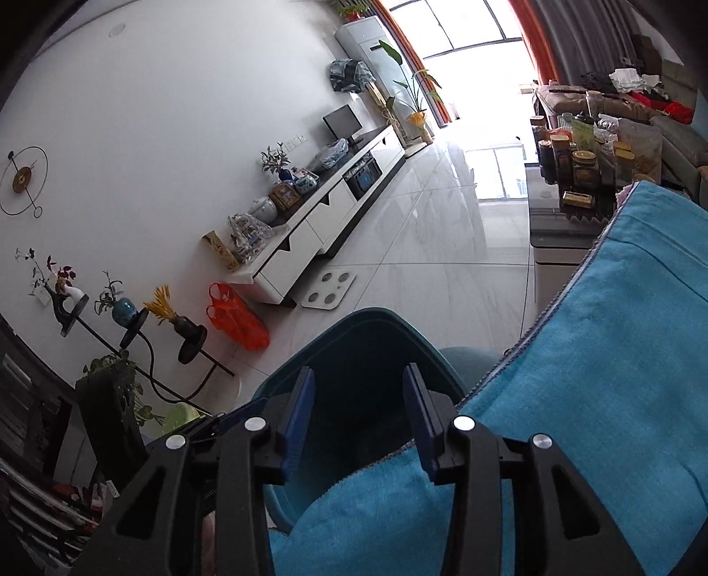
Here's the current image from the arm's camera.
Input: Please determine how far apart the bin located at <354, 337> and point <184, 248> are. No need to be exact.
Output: roughly 1502 millimetres
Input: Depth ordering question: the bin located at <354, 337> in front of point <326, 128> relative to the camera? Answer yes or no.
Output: yes
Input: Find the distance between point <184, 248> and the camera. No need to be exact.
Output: roughly 1341 millimetres
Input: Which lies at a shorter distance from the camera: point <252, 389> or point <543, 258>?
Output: point <543, 258>
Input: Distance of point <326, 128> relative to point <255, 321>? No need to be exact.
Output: roughly 1793 millimetres
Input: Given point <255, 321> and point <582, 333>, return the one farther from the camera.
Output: point <255, 321>
